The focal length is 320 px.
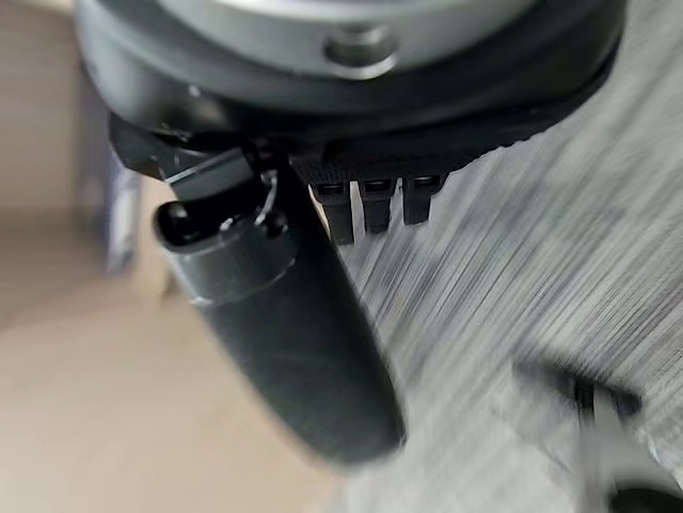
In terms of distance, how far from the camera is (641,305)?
0.49 metres

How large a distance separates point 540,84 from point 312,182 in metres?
0.05

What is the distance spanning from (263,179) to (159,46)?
2.4cm

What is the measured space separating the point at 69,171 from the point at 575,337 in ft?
3.29

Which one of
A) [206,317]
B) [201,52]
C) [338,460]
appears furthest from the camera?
[338,460]

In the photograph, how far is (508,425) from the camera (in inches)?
25.25

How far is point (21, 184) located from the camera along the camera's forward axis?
61.3 centimetres

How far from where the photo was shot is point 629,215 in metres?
0.48

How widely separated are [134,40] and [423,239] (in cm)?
68.9

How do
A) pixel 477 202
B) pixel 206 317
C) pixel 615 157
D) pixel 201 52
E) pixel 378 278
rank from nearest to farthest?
pixel 201 52 < pixel 206 317 < pixel 615 157 < pixel 477 202 < pixel 378 278

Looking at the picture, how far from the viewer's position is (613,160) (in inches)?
19.05

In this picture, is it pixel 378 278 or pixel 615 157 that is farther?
pixel 378 278

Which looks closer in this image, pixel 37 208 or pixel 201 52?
pixel 201 52

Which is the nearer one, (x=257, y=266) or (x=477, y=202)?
(x=257, y=266)

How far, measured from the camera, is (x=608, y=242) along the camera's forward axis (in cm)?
50.0

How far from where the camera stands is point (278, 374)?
2.83 inches

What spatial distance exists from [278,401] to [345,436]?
0.02 metres

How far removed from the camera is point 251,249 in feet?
0.19

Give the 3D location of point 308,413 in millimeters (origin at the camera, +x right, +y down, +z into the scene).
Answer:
(-7, 35, 78)

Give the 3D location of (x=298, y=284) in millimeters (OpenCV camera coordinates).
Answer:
(-8, 4, 65)

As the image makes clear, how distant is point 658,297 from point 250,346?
2.087ft

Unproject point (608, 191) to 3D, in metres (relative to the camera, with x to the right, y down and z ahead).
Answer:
(0.411, -0.114, 0.492)

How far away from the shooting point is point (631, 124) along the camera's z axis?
1.524ft
